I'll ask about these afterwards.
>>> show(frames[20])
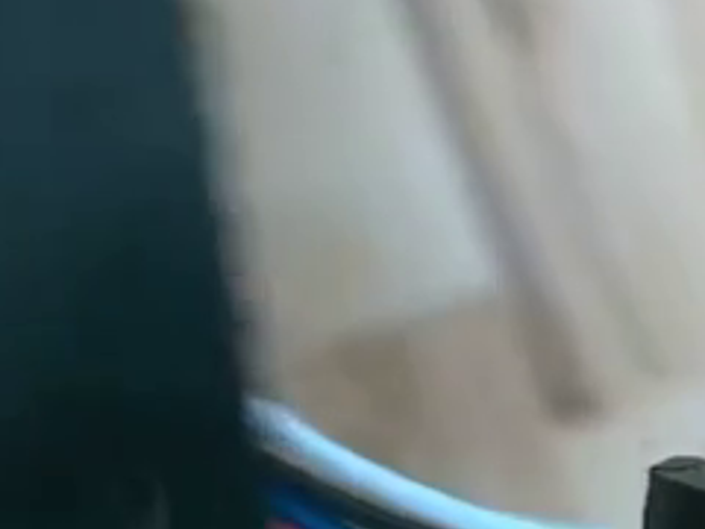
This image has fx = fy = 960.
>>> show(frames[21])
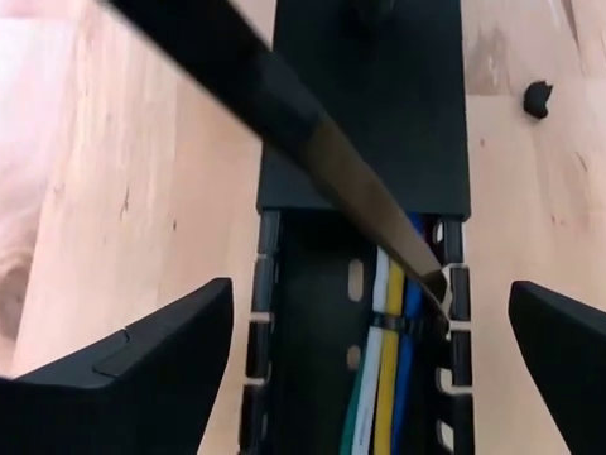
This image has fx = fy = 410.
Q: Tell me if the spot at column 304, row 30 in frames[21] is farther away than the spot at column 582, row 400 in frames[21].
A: Yep
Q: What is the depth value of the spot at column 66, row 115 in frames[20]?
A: Roughly 16.5 cm.
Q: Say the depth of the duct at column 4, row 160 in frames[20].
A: Around 16.3 cm.
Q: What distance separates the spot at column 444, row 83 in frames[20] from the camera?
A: I'd estimate 17.8 cm.
